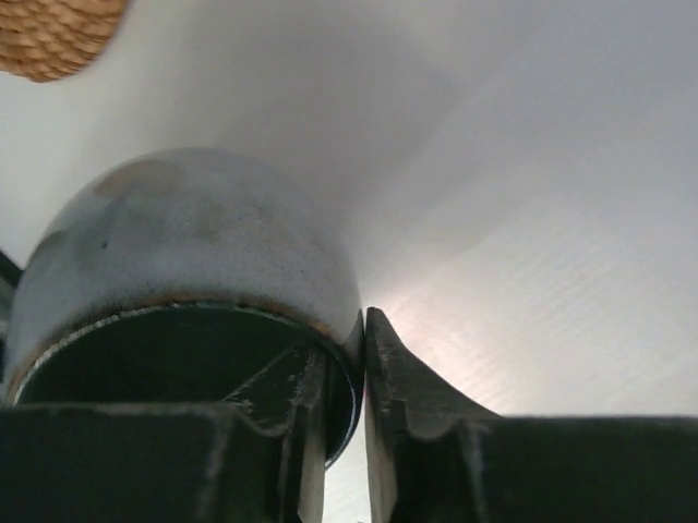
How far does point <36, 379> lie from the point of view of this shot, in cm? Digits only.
9.6
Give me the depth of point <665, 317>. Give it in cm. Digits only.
15.8
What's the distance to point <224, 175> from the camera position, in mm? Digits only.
117
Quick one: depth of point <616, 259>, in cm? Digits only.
15.6
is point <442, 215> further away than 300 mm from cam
No
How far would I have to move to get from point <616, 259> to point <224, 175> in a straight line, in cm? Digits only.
12.8
